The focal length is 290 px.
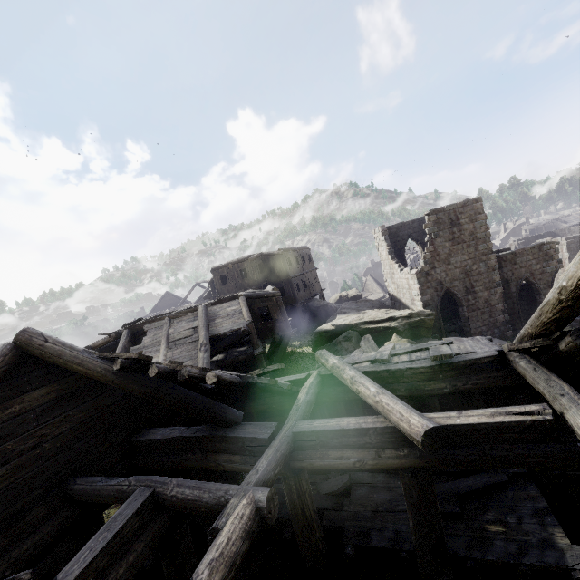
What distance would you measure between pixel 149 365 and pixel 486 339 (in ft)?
29.5

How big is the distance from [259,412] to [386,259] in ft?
64.5

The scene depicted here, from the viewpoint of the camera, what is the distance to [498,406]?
264 inches

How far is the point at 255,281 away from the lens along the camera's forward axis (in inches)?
1073

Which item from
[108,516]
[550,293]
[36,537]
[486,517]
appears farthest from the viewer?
[108,516]

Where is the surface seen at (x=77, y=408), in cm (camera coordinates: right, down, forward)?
(-472, 263, 645)

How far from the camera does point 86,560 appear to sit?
152 inches

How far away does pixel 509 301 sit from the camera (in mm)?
22344

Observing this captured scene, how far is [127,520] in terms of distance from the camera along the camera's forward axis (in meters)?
4.38

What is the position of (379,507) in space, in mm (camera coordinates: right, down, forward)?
(2133, 5208, 6930)

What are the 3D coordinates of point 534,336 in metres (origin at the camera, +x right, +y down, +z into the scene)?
(4.32, 0.83, 5.13)

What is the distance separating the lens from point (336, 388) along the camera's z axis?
25.8 feet

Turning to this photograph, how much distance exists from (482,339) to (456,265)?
47.0 feet

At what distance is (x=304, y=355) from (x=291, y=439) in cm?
1649

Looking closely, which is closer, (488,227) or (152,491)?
(152,491)

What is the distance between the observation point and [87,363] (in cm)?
578

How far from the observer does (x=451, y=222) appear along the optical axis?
2066 centimetres

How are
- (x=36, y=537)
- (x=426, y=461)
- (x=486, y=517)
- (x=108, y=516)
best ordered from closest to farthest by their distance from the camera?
(x=426, y=461) < (x=36, y=537) < (x=486, y=517) < (x=108, y=516)

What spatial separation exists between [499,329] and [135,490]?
2425 centimetres

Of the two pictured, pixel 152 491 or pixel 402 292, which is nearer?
pixel 152 491

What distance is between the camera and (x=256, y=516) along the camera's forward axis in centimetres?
396

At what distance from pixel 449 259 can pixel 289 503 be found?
65.3 ft

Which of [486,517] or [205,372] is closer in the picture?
[205,372]
